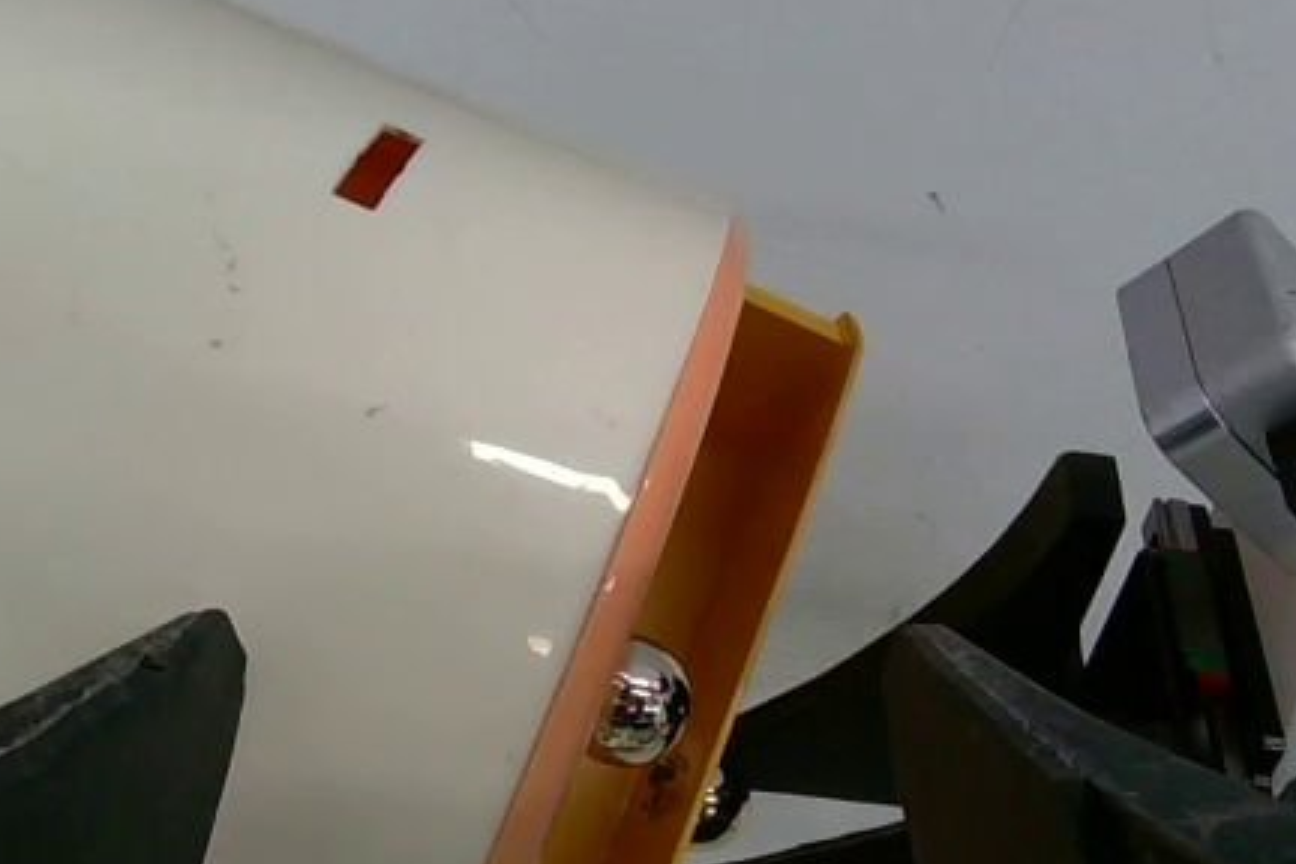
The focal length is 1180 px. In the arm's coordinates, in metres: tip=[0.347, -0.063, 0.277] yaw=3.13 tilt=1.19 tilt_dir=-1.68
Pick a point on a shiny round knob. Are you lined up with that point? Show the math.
Shiny round knob: at (646, 712)
Where the gripper would land if it went straight down: (548, 657)
Error right in the image ≈ 0.024 m
Error up in the image ≈ -0.002 m
Image right, in the arm's axes = (cos(yaw), sin(yaw)) = (cos(3.13), sin(3.13)) = (-1.000, 0.012)
Image up, in the arm's axes = (-sin(yaw), cos(yaw)) = (-0.012, -1.000)
Move = error right * image right + error up * image up = 0.024 * (-1.000, 0.012) + (-0.002) * (-0.012, -1.000) = (-0.024, 0.002) m
Target = tip + move = (0.347, -0.063) + (-0.024, 0.002) = (0.323, -0.061) m
Length of the move = sqrt((-0.024)^2 + 0.002^2) = 0.024 m
Lined up (within 0.02 m)? 0.024 >= 0.02, so no
